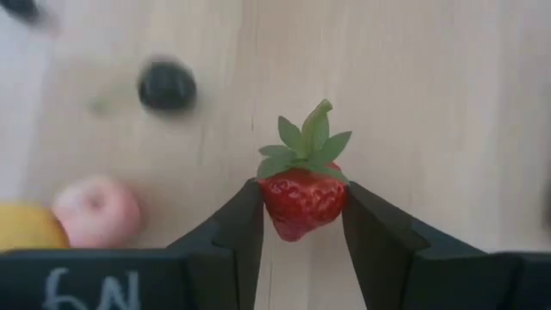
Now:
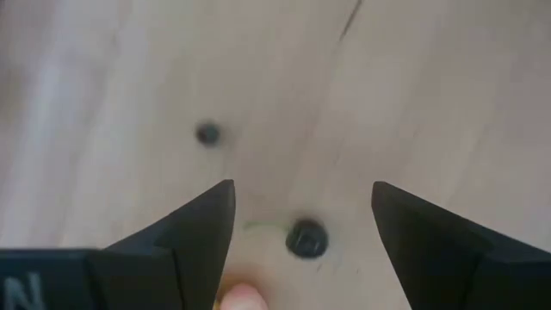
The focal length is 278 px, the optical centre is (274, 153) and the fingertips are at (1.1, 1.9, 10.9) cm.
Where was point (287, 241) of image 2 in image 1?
[139, 93]
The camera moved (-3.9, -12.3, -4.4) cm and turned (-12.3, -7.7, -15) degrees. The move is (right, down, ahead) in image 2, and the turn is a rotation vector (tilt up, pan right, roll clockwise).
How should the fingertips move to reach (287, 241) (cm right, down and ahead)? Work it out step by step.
Match in image 1: (139, 93)
Lens distortion: small
Without the rotation = (139, 93) rotated by (12.3, 7.7, 15) degrees = (201, 2)
Disparity in y = 2 − 241 = -239 px
Pixels from centre = 2 − 153 = -151 px
Depth = (focal length × move down − pixels from centre × move ahead) ÷ disparity = (278 × (-12.3) − (-151) × (-4.4)) ÷ (-239) = (-3419.4 − 664.4) ÷ (-239) = -4083.8 ÷ (-239) = 17.1 cm
Right of the camera = (x − centre x) × depth ÷ focal length = (287 − 274) × 17.1 ÷ 278 = 0.8 cm
Down from the camera = (y − centre y) × depth ÷ focal length = (241 − 153) × 17.1 ÷ 278 = 5.4 cm
From the fingertips = (right, down, depth) − fingertips = (0.8, 5.4, 17.1) − (1.1, 1.9, 10.9) = (-0.3, 3.5, 6.2) cm
Would closing now pinch that exact spot? no
